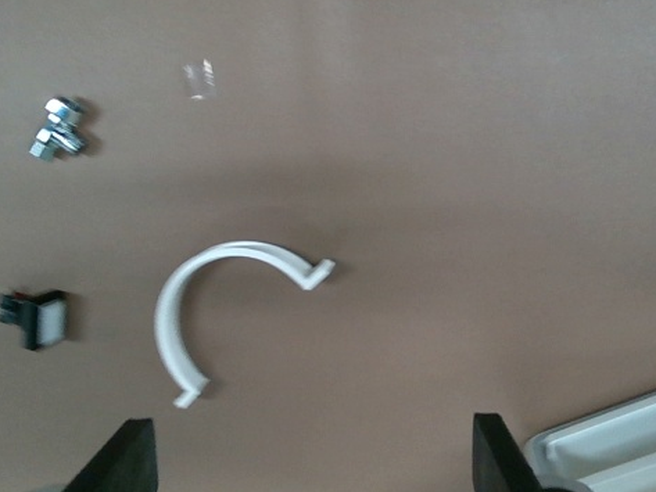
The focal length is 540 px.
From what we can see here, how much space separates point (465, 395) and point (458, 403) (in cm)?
1.0

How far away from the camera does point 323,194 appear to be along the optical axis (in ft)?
1.506

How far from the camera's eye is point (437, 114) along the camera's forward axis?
1.403ft

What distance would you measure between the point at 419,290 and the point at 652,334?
0.200 meters

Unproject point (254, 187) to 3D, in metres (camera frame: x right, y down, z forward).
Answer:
(-0.063, -0.051, 0.467)

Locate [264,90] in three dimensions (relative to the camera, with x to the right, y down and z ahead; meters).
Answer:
(-0.053, -0.129, 0.445)

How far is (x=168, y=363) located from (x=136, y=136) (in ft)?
0.673

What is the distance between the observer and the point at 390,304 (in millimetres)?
474

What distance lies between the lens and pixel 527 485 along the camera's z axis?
0.115 m

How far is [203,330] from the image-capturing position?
0.509m

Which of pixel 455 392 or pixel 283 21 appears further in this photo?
pixel 455 392

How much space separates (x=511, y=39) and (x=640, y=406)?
12.73 inches

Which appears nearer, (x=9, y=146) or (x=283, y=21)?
(x=283, y=21)

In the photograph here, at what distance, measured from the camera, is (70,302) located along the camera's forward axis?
52.4 cm

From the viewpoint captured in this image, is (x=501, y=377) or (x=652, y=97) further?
(x=501, y=377)

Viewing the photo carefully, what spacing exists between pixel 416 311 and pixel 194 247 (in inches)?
8.11

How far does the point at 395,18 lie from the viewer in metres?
0.414

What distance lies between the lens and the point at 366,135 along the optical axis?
441 mm

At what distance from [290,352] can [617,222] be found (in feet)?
0.998

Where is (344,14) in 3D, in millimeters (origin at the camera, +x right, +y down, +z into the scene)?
(13, -184, 420)

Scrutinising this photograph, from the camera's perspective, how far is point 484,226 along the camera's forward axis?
1.457 feet
